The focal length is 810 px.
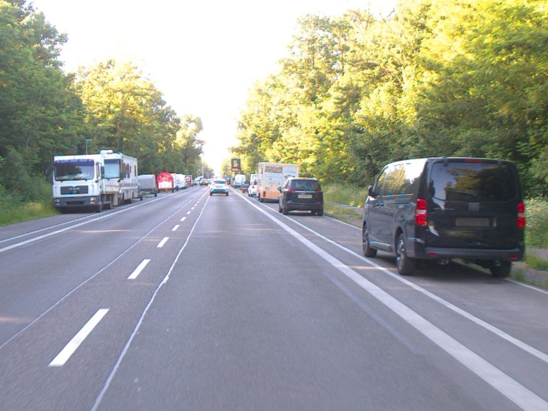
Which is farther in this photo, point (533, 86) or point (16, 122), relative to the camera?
point (16, 122)

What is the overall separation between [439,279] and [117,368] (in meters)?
7.68

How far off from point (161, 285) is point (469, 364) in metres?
5.80

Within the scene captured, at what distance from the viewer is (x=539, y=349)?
304 inches

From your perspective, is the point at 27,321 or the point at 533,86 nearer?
the point at 27,321

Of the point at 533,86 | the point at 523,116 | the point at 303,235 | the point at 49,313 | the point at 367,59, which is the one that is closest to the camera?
the point at 49,313

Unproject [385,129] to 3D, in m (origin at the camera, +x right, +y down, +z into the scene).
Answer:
(6.68, -4.35, 49.14)

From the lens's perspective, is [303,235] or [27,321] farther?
[303,235]

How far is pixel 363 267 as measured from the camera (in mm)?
14913

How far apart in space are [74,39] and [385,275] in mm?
65602

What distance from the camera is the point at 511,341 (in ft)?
26.5

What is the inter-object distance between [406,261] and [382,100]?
3580 centimetres

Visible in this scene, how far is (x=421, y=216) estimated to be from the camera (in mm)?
13065

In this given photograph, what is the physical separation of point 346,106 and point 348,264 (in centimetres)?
4413

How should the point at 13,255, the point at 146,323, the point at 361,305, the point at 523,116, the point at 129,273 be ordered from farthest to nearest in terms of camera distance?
the point at 523,116
the point at 13,255
the point at 129,273
the point at 361,305
the point at 146,323

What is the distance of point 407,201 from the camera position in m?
13.2

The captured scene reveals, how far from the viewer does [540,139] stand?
29738 mm

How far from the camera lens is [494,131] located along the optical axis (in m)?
30.1

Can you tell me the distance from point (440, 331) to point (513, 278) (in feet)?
18.6

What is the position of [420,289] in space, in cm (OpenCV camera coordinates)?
(212, 115, 1189)

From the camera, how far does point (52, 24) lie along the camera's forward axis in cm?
7473

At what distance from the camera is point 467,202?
1295 cm

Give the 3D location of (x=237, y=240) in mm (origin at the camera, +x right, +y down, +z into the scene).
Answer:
(-918, 836, 20202)
